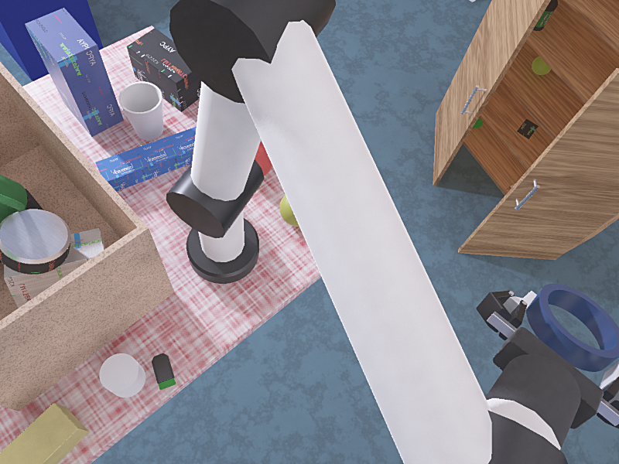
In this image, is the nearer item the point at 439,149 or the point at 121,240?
the point at 121,240

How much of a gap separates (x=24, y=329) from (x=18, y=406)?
0.641ft

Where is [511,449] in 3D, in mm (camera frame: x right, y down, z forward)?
(123, 132, 302)

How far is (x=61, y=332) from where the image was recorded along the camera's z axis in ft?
2.00

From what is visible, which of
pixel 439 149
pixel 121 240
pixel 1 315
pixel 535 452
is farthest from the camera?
pixel 439 149

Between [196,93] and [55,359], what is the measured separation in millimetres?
529

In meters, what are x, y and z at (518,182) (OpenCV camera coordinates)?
(0.605, -0.142, 1.438)

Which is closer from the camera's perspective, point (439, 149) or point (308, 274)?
point (308, 274)

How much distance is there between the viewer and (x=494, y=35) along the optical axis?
155.9 centimetres

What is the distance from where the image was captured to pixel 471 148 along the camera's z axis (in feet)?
6.82

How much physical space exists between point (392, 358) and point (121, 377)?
483 mm

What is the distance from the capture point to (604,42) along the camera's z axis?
5.283ft

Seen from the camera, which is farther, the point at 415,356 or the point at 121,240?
the point at 121,240

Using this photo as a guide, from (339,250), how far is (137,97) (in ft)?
2.25

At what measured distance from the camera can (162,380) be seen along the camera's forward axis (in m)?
0.71

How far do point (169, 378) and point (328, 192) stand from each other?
1.642 ft

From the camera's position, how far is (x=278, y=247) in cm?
83.3

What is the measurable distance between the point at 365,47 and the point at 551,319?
204.7cm

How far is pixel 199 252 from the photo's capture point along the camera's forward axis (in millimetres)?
777

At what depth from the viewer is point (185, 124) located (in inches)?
36.50

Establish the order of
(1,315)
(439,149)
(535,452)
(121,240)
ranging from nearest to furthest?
(535,452) → (121,240) → (1,315) → (439,149)

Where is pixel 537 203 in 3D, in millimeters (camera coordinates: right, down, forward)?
(698, -89, 1523)

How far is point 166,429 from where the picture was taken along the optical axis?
1.49 metres
